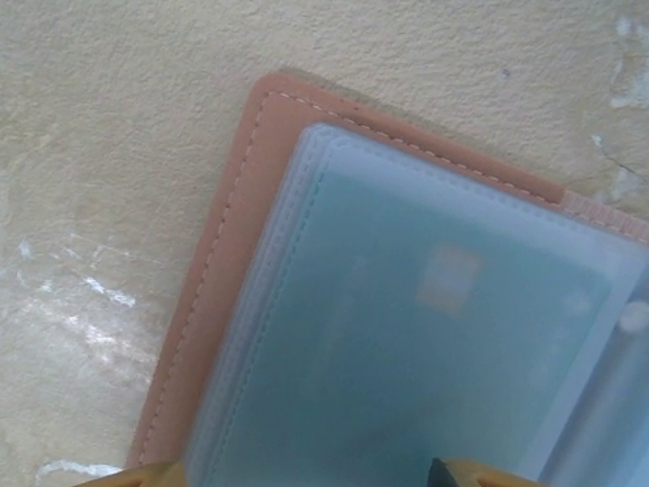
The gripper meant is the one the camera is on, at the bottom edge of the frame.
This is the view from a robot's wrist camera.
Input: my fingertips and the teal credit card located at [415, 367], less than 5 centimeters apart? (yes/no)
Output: Yes.
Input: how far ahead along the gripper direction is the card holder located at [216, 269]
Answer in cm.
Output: 2.3 centimeters.
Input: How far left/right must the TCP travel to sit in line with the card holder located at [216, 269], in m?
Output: 0.018 meters left.
